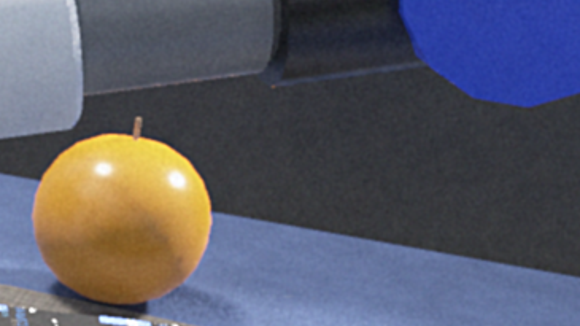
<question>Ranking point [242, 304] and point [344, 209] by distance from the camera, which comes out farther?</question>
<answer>point [344, 209]</answer>
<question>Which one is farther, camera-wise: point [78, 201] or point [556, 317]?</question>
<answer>point [556, 317]</answer>
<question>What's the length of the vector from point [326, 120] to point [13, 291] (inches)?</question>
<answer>12.8</answer>
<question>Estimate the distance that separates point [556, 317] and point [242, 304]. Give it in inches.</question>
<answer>7.5</answer>
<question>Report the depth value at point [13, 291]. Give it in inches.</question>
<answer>27.6</answer>
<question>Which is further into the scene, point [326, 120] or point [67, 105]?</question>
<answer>point [326, 120]</answer>
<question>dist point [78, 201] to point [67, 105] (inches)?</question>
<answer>11.7</answer>
